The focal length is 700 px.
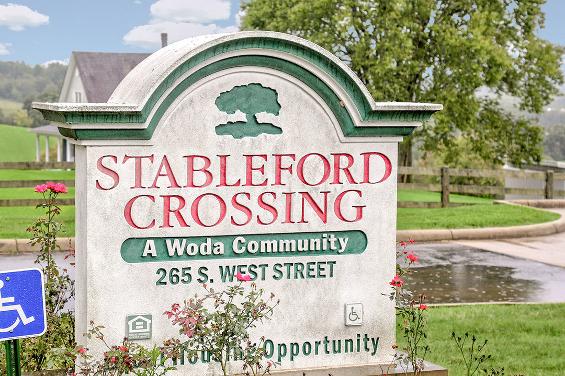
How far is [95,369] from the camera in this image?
4.02 metres

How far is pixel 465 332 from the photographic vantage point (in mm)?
6566

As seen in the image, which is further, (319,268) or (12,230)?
(12,230)

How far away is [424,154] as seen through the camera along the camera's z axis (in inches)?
1359

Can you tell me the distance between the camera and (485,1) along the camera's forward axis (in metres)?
25.0

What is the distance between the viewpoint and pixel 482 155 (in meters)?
25.5

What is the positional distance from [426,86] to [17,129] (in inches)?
2426

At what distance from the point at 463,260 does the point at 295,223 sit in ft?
24.1

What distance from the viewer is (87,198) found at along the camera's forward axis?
391 centimetres

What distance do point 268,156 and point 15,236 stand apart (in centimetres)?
811

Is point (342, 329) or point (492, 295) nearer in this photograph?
point (342, 329)

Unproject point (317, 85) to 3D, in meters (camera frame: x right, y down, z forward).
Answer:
(0.22, -0.63, 4.26)

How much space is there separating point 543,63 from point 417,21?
4.69m

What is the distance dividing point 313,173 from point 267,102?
53 centimetres

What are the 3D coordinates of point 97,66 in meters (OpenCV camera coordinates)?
(-10.02, -6.62, 37.69)

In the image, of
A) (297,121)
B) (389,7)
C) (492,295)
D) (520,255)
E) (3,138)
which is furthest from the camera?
(3,138)

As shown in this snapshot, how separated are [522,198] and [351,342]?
21.7m

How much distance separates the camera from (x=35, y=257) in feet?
33.1

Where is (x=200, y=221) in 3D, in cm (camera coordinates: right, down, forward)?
(-49, 20, 412)

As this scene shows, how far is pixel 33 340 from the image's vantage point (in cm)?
453

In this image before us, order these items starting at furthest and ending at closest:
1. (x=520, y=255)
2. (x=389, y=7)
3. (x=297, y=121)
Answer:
(x=389, y=7) > (x=520, y=255) > (x=297, y=121)

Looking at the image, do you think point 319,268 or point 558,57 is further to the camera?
point 558,57

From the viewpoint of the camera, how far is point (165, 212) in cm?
406
